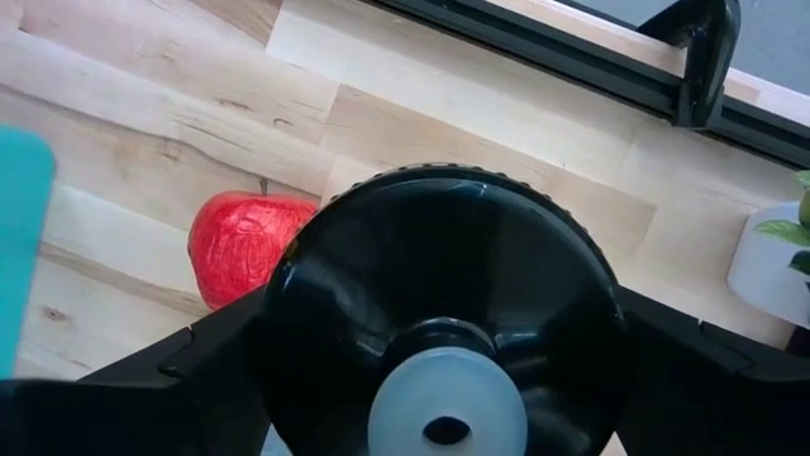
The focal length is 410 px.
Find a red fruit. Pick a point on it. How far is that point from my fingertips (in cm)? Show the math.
Where the fingertips would meet: pixel (443, 295), depth: about 10.9 cm
Red fruit: pixel (246, 226), depth: about 20.7 cm
Ahead = object depth - fingertip depth = 20.7 - 10.9 = 9.8 cm
Right of the fingertips: about -9.0 cm
Down from the fingertips: about -1.8 cm
Distance = sqrt(ahead^2 + right^2 + down^2) = sqrt(9.8^2 + (-9.0)^2 + (-1.8)^2) = 13.4 cm
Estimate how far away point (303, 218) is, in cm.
22.1
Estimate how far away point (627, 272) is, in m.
0.273
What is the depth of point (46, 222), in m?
0.286
